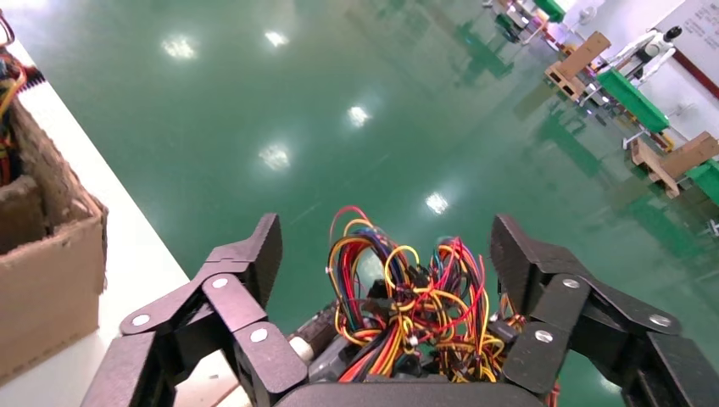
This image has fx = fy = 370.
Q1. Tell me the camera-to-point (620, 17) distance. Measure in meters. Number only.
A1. 5.39

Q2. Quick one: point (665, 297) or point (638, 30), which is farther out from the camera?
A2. point (638, 30)

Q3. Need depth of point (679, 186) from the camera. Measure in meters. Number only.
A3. 5.34

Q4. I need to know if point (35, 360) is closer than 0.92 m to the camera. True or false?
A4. true

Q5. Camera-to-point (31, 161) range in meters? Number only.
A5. 0.33

